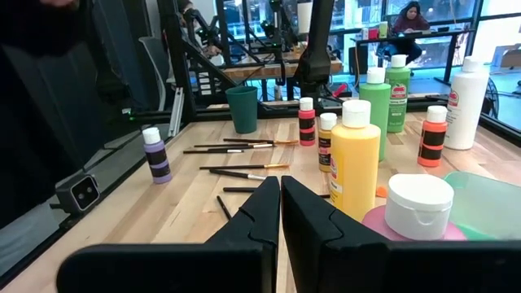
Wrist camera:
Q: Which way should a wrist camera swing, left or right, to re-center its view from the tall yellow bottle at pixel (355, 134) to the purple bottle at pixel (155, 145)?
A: Left.
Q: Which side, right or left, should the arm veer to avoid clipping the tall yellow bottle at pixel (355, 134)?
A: Left.
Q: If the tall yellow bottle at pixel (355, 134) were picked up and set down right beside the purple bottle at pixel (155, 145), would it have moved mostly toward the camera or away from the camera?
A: Away from the camera.
